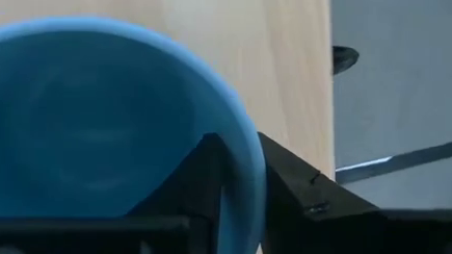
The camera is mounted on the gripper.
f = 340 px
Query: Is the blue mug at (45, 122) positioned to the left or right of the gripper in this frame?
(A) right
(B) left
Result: (B) left
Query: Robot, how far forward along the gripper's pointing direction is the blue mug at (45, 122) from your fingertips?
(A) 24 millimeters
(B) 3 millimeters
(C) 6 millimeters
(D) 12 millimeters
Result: (A) 24 millimeters
